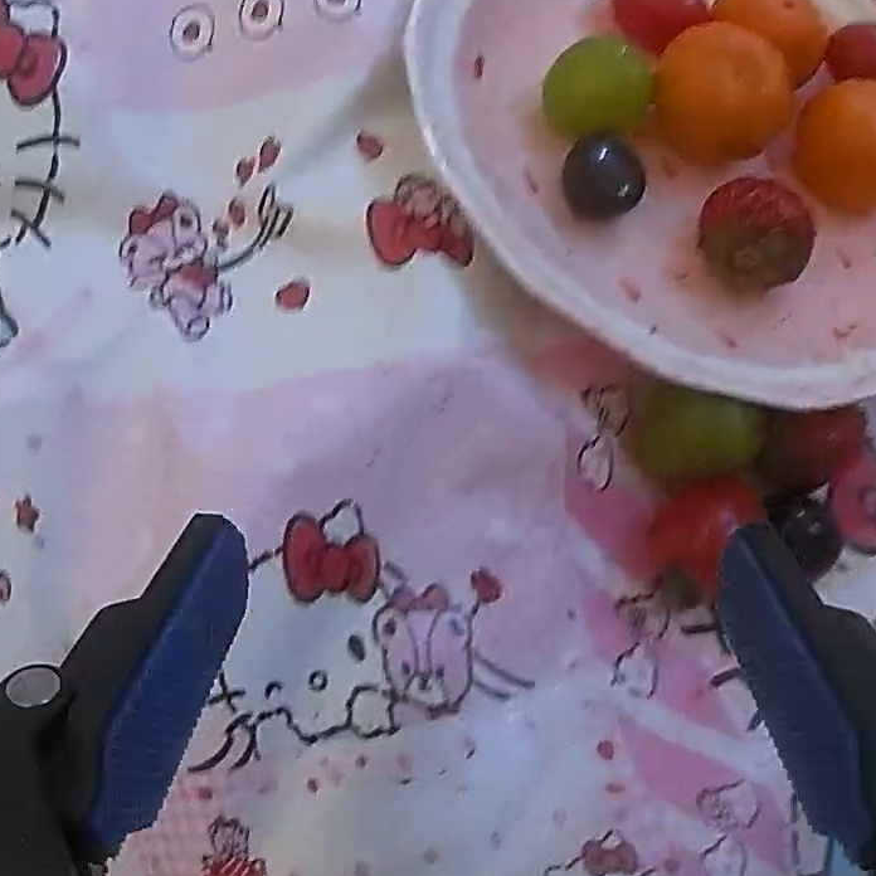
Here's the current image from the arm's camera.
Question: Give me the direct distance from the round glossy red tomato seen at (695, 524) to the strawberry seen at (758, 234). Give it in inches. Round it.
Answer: ~3 inches

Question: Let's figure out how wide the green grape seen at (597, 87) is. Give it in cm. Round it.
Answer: ~3 centimeters

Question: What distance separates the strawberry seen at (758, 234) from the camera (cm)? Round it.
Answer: ~20 centimeters

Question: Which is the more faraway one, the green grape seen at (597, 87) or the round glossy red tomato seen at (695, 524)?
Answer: The green grape

